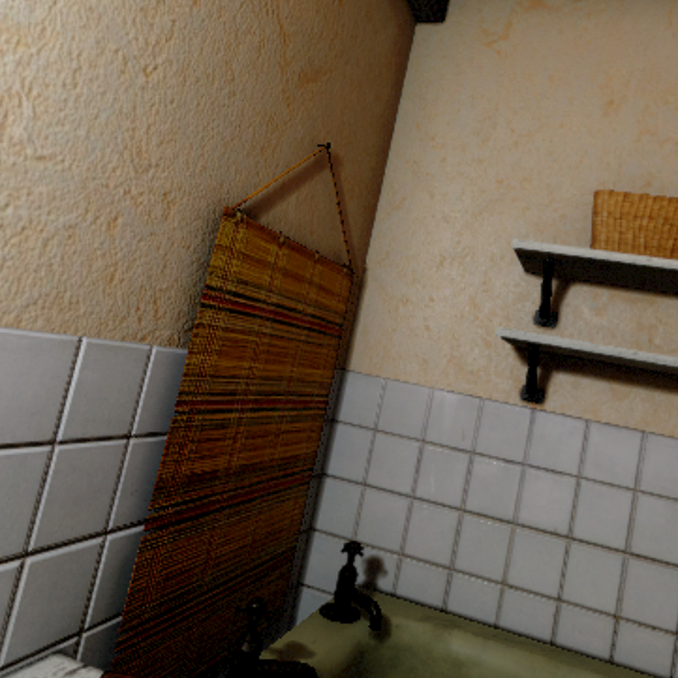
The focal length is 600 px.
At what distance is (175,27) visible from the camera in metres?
1.16

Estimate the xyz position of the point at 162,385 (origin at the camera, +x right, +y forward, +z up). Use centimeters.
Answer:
(-35, 134, -9)

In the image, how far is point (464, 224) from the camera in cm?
204

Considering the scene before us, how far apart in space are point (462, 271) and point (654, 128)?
2.61 feet

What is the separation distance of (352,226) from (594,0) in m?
1.17

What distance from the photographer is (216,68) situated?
4.22 ft

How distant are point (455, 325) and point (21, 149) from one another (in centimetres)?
139

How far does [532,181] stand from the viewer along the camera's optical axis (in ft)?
6.43

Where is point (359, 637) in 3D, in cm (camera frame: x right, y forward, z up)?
(7, 175, -82)

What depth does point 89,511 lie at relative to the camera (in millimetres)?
1236

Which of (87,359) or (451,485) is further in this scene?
(451,485)

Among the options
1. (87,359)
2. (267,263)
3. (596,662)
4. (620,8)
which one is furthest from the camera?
(620,8)

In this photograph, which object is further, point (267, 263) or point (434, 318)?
point (434, 318)

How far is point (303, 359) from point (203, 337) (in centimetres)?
48

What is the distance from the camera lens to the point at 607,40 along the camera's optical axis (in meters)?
1.90

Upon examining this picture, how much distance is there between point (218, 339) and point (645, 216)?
1171 mm

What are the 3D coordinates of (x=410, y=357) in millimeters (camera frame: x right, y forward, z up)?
(258, 2078, -60)

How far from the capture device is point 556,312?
187cm

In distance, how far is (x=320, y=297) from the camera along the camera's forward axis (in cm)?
184

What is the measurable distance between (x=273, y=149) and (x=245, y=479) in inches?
33.6

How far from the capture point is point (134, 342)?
4.08 ft

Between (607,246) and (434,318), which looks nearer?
(607,246)

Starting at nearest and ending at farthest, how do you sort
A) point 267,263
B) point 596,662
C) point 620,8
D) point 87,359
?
point 87,359 < point 267,263 < point 596,662 < point 620,8
